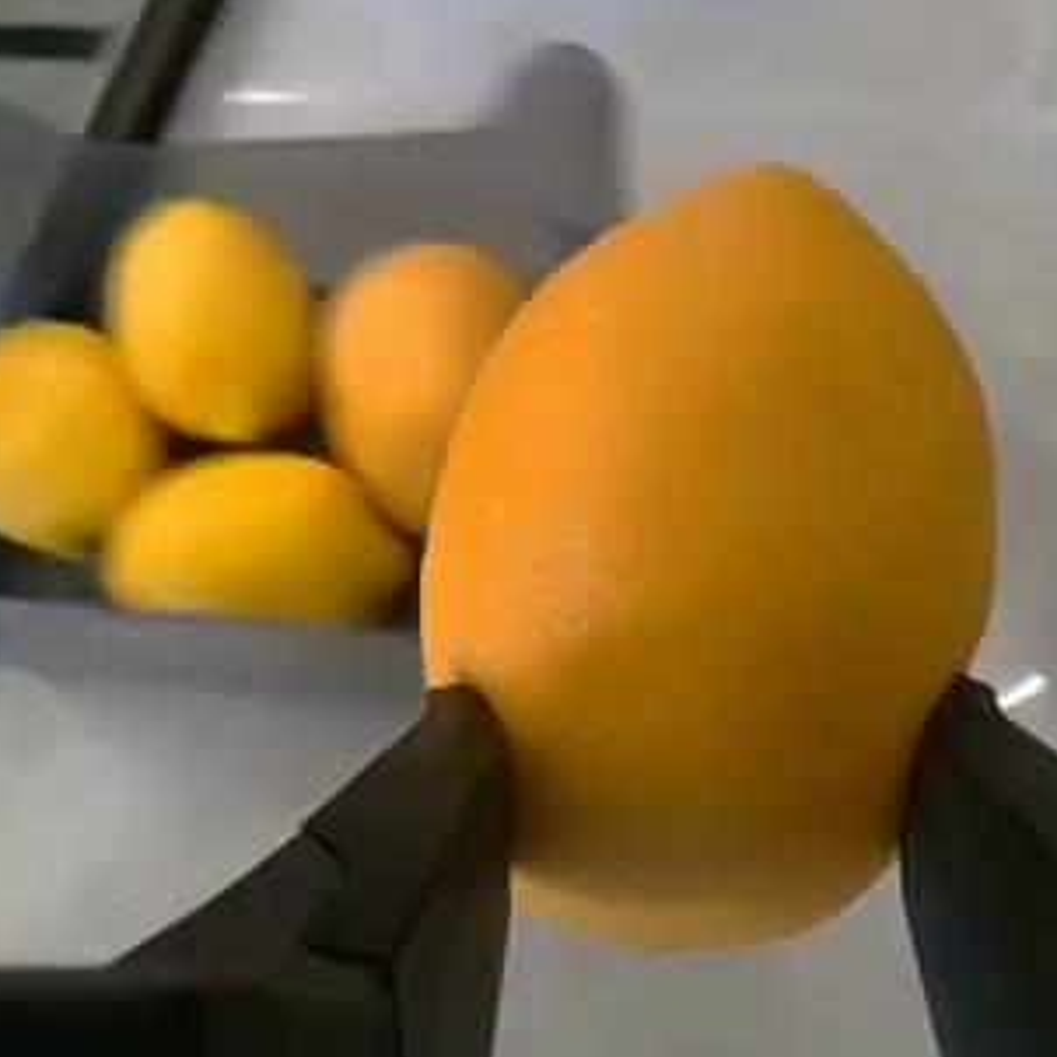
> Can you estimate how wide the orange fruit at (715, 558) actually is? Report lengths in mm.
51
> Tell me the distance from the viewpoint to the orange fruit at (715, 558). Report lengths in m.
0.092
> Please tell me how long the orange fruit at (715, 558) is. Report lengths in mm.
75
